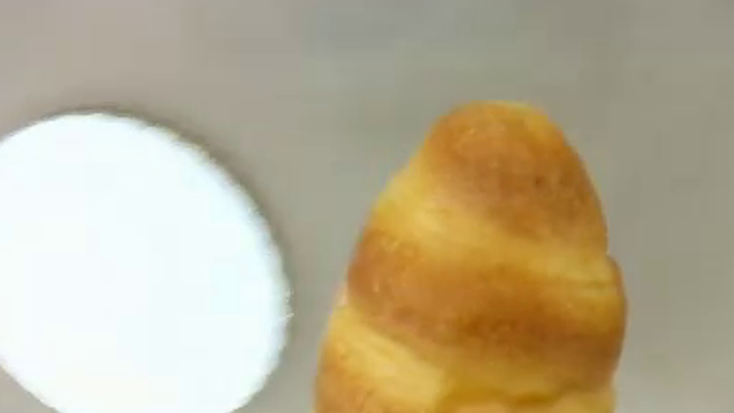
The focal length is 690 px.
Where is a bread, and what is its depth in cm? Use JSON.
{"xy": [473, 358], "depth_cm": 9.3}
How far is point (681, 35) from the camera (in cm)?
33.6
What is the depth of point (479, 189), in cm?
9.4
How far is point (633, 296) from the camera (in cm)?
40.5
